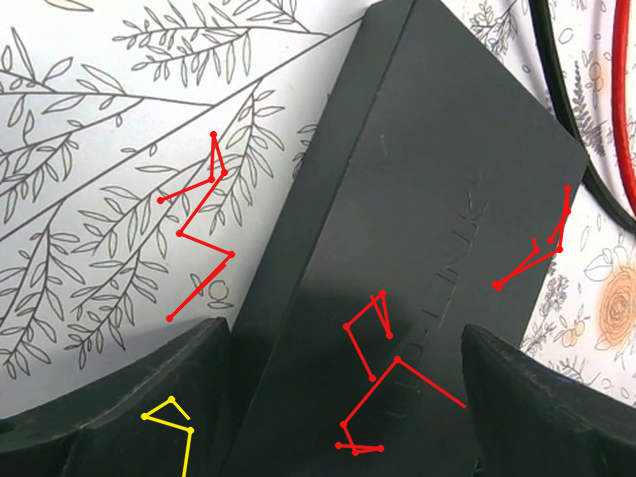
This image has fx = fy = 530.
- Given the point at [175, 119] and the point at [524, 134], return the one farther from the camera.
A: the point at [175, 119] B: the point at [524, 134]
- B
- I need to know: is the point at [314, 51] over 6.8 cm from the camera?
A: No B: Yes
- B
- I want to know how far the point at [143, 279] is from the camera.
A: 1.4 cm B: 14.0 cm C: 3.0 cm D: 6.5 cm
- B
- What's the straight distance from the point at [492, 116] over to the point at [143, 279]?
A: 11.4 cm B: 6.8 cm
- A
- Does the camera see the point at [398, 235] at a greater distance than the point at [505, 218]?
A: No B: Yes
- A
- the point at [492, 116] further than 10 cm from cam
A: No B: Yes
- B
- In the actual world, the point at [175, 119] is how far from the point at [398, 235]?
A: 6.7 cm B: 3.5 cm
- A
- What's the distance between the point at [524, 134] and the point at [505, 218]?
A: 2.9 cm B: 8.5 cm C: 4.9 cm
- A
